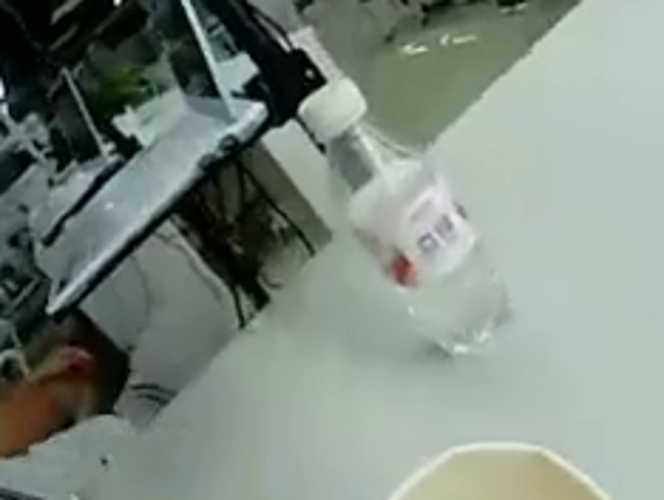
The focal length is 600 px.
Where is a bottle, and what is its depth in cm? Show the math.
Position in the image: (398, 208)
Endpoints: (363, 242), (448, 186)
Size in the image = sqrt((448 - 363)**2 + (242 - 186)**2) = 102 px
Actual size ~ 5.4 cm
Depth = focal length * actual size / size in the image = 600 * 5.4 / 102 = 31.8 cm
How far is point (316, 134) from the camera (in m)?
0.292
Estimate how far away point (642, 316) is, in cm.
29.6
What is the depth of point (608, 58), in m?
0.529
